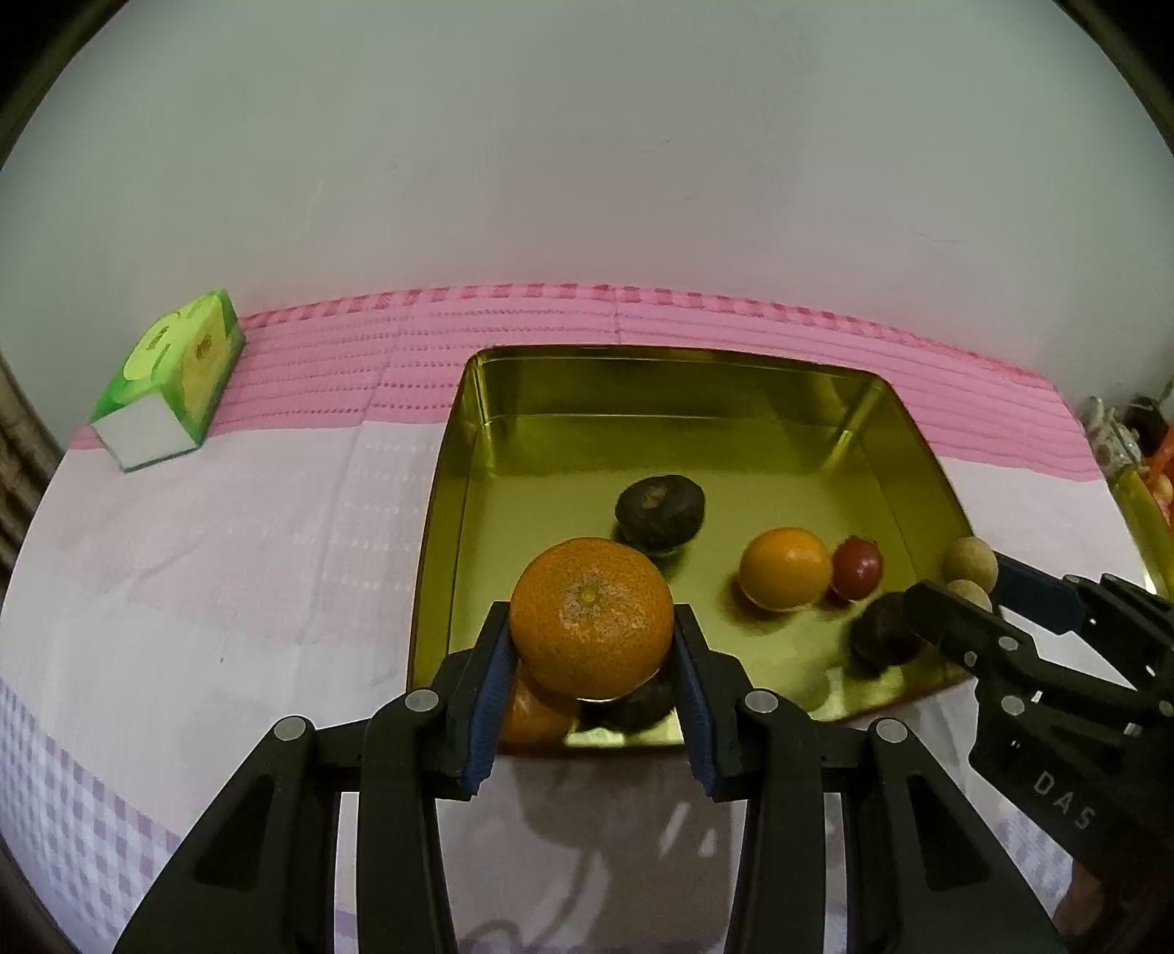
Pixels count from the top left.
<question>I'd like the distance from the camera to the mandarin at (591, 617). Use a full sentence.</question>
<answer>The distance from the camera to the mandarin at (591, 617) is 0.096 m.</answer>
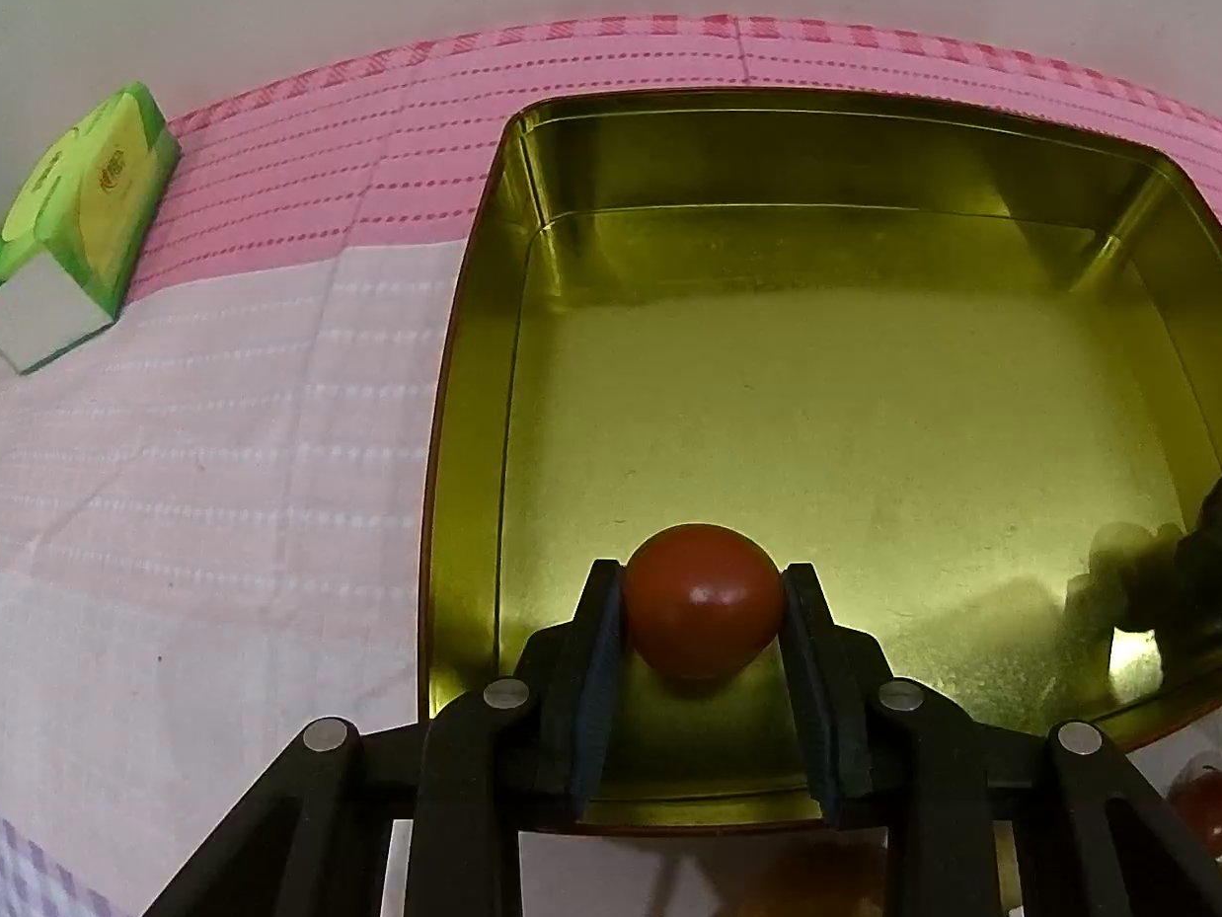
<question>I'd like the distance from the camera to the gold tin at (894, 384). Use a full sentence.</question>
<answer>The distance from the camera to the gold tin at (894, 384) is 0.170 m.</answer>
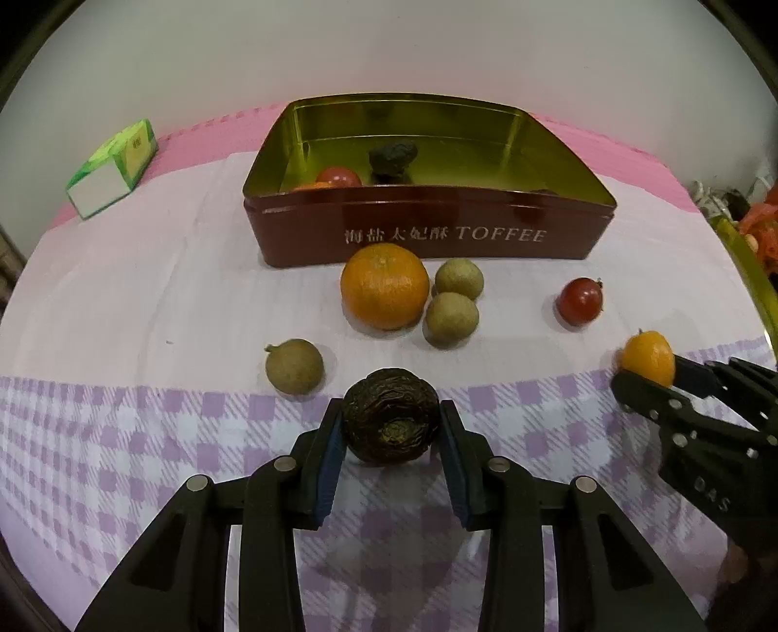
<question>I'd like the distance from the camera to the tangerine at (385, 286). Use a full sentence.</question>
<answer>The distance from the camera to the tangerine at (385, 286) is 0.129 m.</answer>
